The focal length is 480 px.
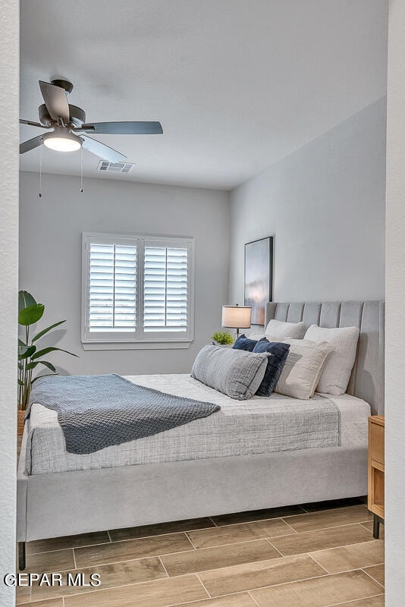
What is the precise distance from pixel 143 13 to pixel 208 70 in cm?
68

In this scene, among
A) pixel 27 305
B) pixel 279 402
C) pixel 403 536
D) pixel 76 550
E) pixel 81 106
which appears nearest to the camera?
pixel 403 536

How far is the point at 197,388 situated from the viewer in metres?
3.59

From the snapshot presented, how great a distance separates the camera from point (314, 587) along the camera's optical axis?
221 cm

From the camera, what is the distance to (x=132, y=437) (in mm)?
2621

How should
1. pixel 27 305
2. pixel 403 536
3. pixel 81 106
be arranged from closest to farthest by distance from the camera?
1. pixel 403 536
2. pixel 81 106
3. pixel 27 305

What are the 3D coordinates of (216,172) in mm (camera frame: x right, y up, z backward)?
(160, 1488, -5484)

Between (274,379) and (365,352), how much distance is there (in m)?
0.67

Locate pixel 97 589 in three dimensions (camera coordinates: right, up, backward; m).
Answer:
(-0.47, -1.29, -2.18)

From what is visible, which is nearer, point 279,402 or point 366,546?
point 366,546

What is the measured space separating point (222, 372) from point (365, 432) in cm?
102

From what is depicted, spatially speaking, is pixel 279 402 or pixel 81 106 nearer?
pixel 279 402

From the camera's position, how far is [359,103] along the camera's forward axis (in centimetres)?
357

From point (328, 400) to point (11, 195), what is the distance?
2732mm

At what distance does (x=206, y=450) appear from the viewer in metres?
2.77

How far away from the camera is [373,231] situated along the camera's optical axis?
353cm

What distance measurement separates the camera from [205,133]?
13.9ft

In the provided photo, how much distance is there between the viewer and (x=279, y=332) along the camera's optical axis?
4.13m

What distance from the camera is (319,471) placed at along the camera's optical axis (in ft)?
9.85

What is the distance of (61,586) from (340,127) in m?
3.70

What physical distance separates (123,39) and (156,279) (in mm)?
3465

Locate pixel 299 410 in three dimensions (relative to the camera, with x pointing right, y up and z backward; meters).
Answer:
(0.61, -0.68, -3.04)
